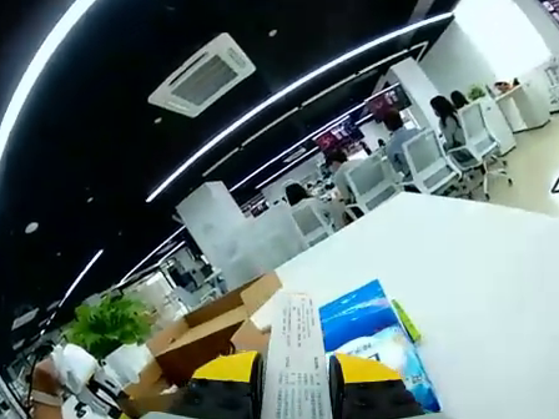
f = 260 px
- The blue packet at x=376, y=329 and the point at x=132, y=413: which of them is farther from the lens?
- the point at x=132, y=413
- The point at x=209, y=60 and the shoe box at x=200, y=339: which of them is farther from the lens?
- the point at x=209, y=60
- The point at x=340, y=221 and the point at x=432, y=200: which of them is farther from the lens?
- the point at x=340, y=221
